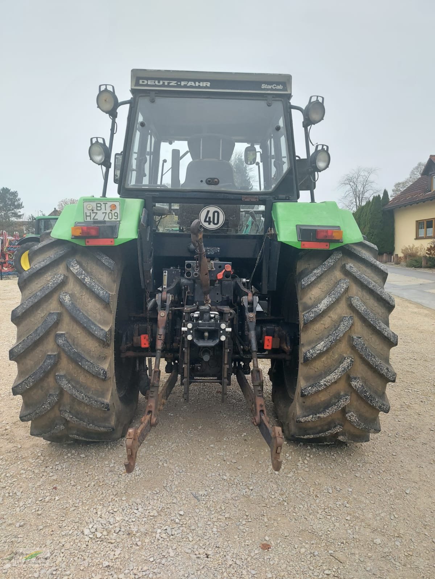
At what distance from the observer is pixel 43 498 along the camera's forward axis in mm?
2395

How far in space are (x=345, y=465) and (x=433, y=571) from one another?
897mm

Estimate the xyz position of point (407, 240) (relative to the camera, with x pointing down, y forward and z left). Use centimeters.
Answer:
(-321, 2650, -1236)

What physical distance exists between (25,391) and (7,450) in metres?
0.71

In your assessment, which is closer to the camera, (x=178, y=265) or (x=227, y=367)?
(x=227, y=367)

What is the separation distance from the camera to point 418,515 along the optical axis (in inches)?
90.9

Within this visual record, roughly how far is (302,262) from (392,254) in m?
28.4

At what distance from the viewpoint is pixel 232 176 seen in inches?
134

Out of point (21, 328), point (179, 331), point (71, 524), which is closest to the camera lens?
point (71, 524)

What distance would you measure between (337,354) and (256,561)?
1245 millimetres

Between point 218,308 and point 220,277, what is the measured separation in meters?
0.25

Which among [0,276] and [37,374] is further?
[0,276]

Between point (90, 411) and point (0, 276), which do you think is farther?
point (0, 276)

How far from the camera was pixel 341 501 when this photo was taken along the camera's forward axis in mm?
2414

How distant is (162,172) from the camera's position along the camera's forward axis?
359cm

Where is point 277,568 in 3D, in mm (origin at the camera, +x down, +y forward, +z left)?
(1304, 1906, -280)

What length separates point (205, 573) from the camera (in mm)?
1864

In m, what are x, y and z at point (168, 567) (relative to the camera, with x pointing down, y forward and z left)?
(1.29, 1.89, 0.23)

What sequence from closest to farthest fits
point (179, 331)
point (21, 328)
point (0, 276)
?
point (21, 328), point (179, 331), point (0, 276)

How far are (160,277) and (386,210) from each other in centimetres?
2856

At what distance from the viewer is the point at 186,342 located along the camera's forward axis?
8.92 ft

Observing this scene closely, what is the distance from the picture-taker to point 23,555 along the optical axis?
1943 mm

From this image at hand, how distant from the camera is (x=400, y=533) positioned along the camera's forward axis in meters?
2.15
